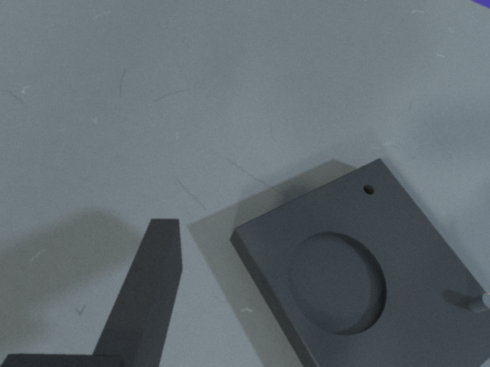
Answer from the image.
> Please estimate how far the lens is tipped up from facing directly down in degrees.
31°
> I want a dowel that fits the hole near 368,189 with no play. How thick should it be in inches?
0.2 in
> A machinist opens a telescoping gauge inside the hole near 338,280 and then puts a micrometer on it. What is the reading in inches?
1.6 in
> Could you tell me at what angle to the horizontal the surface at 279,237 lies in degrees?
0°
